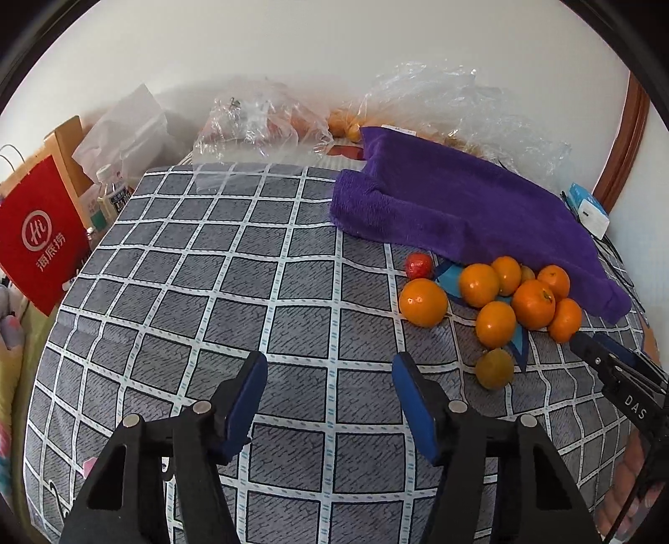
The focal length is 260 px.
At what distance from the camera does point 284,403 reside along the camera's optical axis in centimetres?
12.7

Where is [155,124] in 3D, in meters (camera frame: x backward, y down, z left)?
(-0.316, -0.303, 0.323)

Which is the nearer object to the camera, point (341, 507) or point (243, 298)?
point (341, 507)

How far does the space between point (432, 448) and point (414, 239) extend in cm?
17.4

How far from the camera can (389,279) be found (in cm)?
19.0

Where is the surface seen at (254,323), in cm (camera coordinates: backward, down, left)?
(-15.7, 2.2, 4.9)

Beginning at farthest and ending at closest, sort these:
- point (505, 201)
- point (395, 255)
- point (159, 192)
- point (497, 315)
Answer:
1. point (505, 201)
2. point (159, 192)
3. point (395, 255)
4. point (497, 315)

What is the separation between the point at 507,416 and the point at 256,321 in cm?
18.1

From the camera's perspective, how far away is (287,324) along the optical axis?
0.158 meters

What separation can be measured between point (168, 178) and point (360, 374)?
298 mm

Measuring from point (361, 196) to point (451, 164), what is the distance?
220 mm

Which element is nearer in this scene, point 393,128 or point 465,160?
point 465,160

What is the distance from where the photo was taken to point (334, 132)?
1.213ft

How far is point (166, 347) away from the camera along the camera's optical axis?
136 millimetres

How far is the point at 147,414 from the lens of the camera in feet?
0.348

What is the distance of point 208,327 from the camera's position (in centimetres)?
15.1

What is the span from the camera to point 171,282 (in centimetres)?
16.9

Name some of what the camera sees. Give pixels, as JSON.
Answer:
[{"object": "bottle", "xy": [111, 193]}, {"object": "red paper bag", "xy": [38, 239]}]
